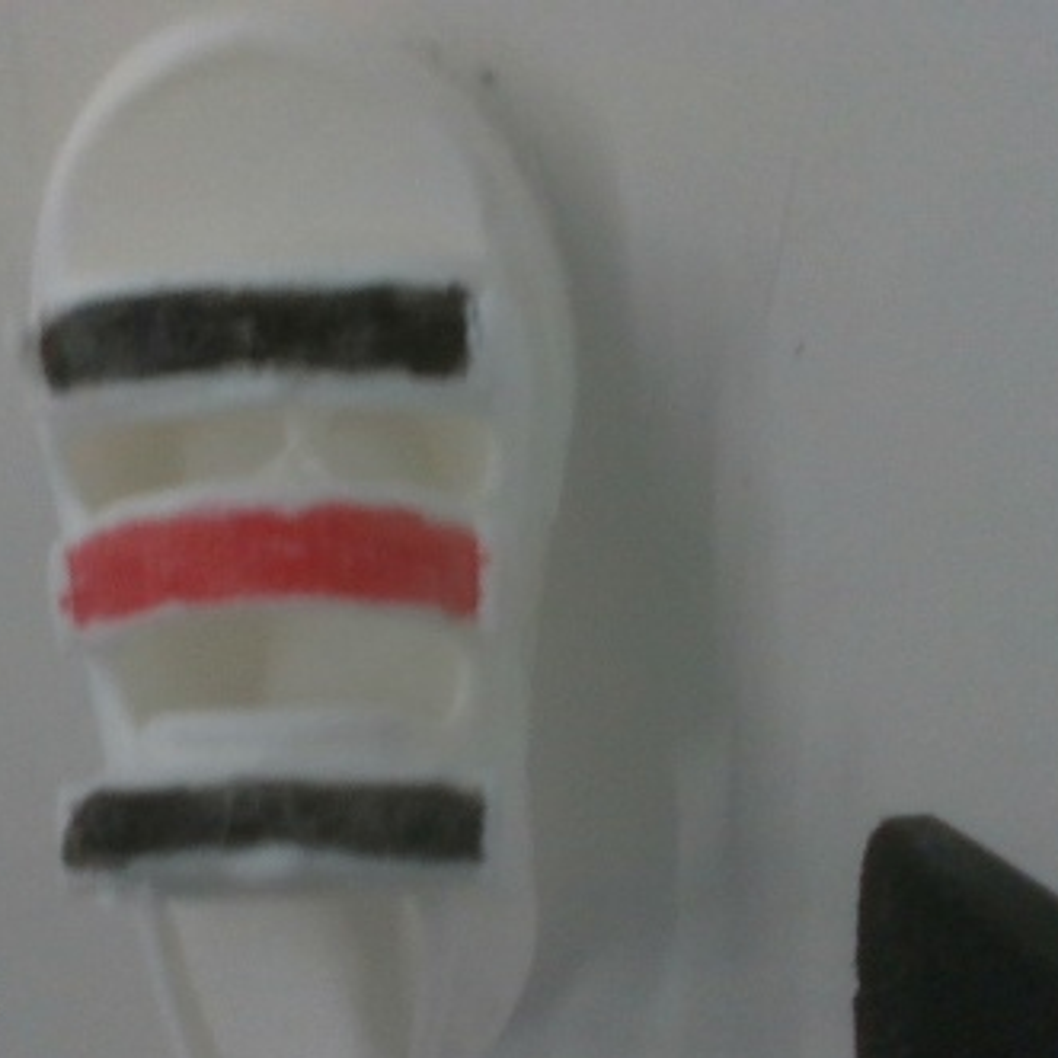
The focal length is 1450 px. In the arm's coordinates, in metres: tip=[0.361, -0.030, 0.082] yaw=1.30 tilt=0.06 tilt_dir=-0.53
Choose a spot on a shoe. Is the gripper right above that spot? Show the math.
Shoe: at (279, 608)
Going straight down, the gripper lands at: (433, 824)
Gap right in the picture: about -0.014 m
Gap up in the picture: about 0.020 m
Picture right, in the arm's axes = (cos(yaw), sin(yaw)) = (cos(1.30), sin(1.30)) = (0.267, 0.964)
Picture up, in the arm's axes = (-sin(yaw), cos(yaw)) = (-0.964, 0.267)
Move = gap right * picture right + gap up * picture up = -0.014 * (0.267, 0.964) + 0.020 * (-0.964, 0.267) = (-0.023, -0.008) m
New position = tip + move = (0.361, -0.030) + (-0.023, -0.008) = (0.338, -0.038) m
Distance to move = sqrt((-0.023)^2 + (-0.008)^2) = 0.024 m
Lined up (within 0.02 m)? 0.024 >= 0.02, so no
